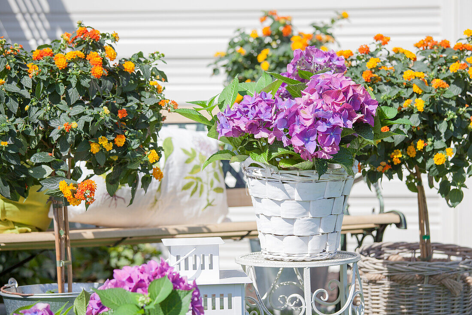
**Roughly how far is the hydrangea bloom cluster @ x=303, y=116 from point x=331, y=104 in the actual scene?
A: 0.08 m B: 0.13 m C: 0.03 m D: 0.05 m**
D

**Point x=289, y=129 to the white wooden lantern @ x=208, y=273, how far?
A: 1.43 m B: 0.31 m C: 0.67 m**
B

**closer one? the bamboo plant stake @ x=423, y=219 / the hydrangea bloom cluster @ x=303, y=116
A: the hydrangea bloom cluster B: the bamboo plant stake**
A

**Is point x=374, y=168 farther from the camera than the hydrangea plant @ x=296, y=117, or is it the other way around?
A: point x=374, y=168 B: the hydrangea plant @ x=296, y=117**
A

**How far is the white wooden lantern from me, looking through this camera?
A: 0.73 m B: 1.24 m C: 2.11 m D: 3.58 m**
B

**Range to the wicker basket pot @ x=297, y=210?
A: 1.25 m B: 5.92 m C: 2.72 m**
A

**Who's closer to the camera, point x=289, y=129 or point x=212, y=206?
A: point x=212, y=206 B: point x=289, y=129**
B

